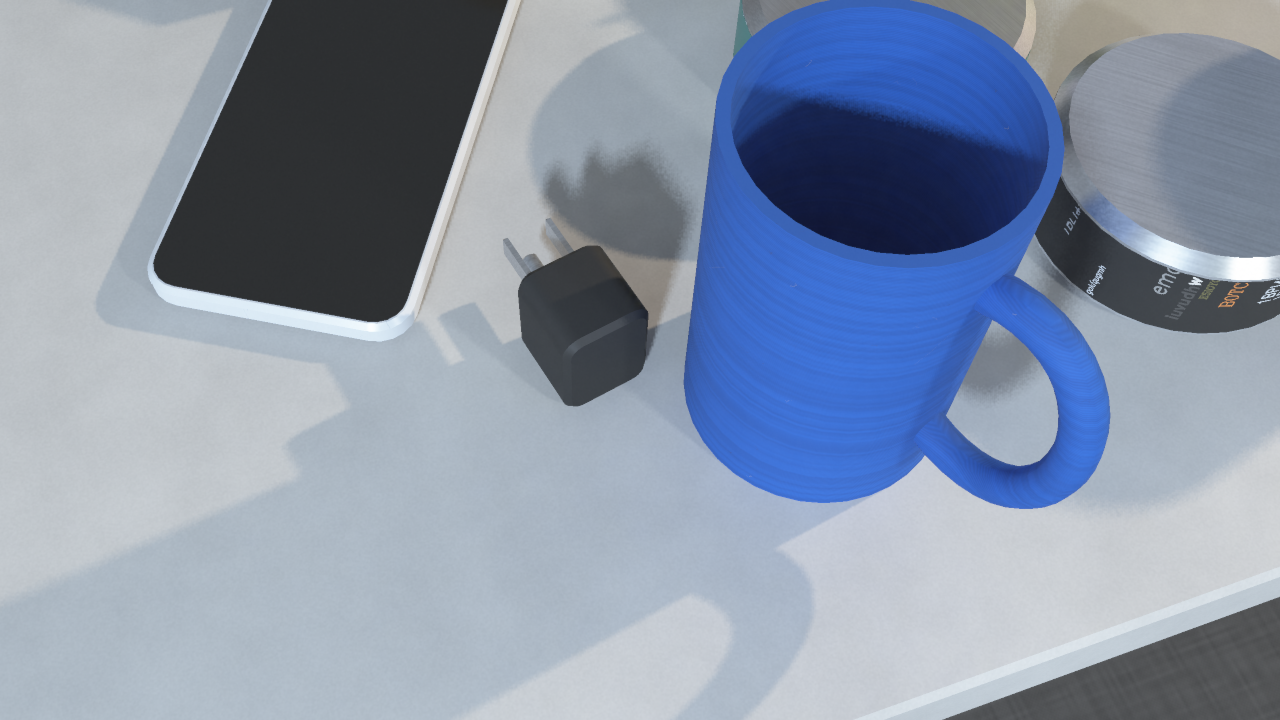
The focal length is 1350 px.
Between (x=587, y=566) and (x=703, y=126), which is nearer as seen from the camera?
(x=587, y=566)

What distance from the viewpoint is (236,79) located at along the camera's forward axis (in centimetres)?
39.5

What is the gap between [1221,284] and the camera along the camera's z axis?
0.34 meters

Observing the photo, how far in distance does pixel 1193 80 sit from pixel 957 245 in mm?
101

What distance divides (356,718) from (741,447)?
0.365 feet

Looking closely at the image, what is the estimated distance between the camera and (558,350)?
1.079 ft

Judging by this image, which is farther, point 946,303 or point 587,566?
point 587,566

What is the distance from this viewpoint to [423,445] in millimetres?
346

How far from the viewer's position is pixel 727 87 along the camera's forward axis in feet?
0.89

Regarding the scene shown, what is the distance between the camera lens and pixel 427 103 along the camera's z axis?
0.39 metres

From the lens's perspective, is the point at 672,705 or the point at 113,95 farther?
the point at 113,95

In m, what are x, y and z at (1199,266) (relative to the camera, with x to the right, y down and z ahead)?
(0.142, -0.024, 0.342)

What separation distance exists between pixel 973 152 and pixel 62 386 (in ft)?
0.78

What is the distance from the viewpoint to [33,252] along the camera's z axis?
0.37 metres

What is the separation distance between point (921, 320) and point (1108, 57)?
5.95 inches

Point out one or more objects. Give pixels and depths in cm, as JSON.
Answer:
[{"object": "mug", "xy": [862, 330], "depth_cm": 26.9}]

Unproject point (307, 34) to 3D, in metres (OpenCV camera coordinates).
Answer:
(-0.100, -0.098, 0.405)

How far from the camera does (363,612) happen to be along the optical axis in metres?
0.32
